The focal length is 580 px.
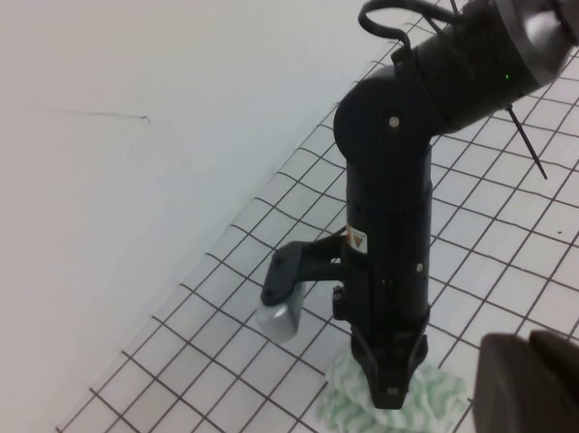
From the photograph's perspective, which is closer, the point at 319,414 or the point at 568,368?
the point at 568,368

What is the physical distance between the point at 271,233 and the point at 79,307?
24.1 cm

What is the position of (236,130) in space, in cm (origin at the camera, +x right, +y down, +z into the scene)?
(-6.2, -10.0, 68.4)

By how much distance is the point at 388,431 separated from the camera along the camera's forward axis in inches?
20.34

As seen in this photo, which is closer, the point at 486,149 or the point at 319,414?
the point at 319,414

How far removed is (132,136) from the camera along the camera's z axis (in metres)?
0.566

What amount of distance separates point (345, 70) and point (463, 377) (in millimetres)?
464

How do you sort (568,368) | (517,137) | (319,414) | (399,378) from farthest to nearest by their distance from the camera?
(517,137) > (319,414) > (399,378) > (568,368)

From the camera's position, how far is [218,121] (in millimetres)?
655

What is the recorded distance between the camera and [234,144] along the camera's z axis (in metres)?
0.688

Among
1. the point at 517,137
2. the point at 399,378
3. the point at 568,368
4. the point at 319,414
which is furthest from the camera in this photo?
the point at 517,137

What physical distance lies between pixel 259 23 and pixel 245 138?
0.131m

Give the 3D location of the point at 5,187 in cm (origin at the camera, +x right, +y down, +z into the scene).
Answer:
(-22.9, -2.3, 47.7)

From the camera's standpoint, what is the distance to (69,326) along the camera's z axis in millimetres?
568

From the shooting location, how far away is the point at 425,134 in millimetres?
342

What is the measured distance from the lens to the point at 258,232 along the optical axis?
0.723m

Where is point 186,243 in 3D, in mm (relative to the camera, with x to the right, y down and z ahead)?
(-118, 31, 668)

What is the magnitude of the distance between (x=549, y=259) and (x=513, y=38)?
353 millimetres

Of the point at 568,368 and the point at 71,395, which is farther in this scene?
the point at 71,395

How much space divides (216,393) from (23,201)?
258 mm

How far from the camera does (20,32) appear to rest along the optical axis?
1.481ft

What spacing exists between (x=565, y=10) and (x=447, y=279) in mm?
359

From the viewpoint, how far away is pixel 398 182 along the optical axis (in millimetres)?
357
